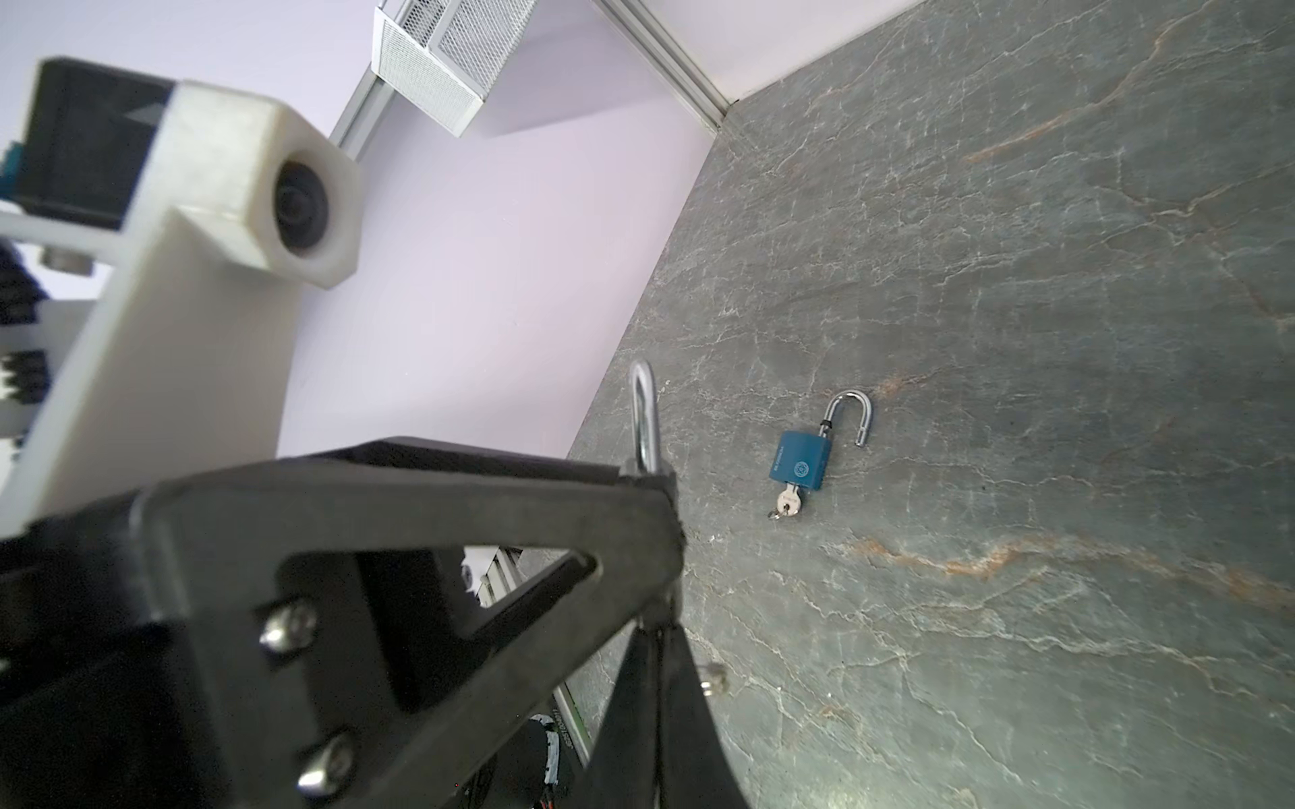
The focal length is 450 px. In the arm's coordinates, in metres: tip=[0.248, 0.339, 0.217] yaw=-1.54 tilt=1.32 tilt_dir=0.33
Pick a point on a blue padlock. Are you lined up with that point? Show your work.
Blue padlock: pixel (798, 458)
Going straight down, the gripper lands at: (650, 648)
Error right in the picture: about -0.059 m (measured parallel to the ground, though from here the point appears right of the landing spot)
Error up in the picture: about 0.152 m
Picture right, in the arm's axes = (cos(yaw), sin(yaw)) = (cos(-1.54), sin(-1.54)) = (0.031, -1.000)
Picture up, in the arm's axes = (-sin(yaw), cos(yaw)) = (1.000, 0.031)
Move = error right * picture right + error up * picture up = -0.059 * (0.031, -1.000) + 0.152 * (1.000, 0.031) = (0.150, 0.064) m
Target = tip + move = (0.248, 0.339) + (0.150, 0.064) = (0.398, 0.403) m
Distance to move = sqrt(0.150^2 + 0.064^2) = 0.163 m
Lined up (within 0.02 m)? 0.163 >= 0.02, so no
